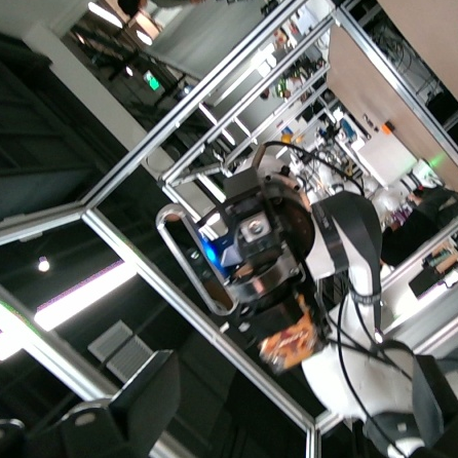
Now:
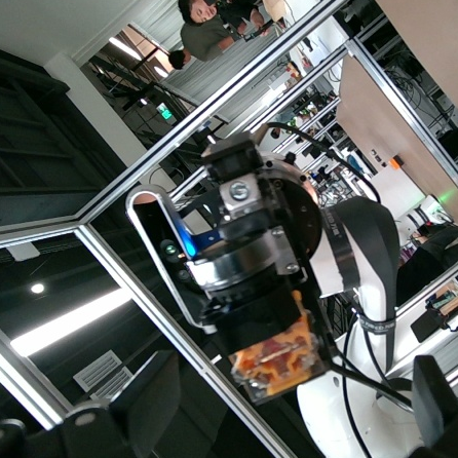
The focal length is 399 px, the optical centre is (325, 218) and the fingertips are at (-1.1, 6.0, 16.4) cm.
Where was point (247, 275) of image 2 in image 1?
[267, 291]
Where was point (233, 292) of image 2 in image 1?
[258, 302]
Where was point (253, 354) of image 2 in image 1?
[274, 341]
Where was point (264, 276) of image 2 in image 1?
[278, 290]
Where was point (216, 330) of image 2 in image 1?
[248, 327]
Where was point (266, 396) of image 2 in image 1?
[283, 369]
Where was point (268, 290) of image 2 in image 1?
[282, 299]
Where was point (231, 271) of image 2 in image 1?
[256, 290]
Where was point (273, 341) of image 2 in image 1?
[287, 332]
